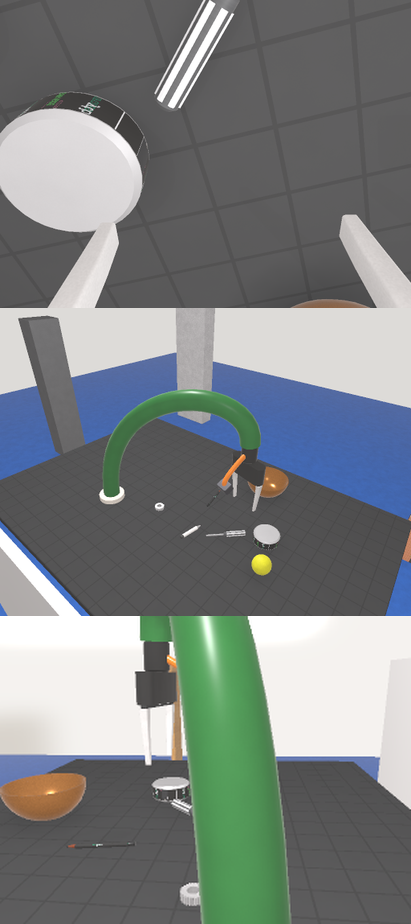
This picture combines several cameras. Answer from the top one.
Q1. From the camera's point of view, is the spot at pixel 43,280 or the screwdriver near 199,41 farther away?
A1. The spot at pixel 43,280.

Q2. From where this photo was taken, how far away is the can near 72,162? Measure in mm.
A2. 201 millimetres.

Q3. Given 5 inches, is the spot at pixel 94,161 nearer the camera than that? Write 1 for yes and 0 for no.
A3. 0

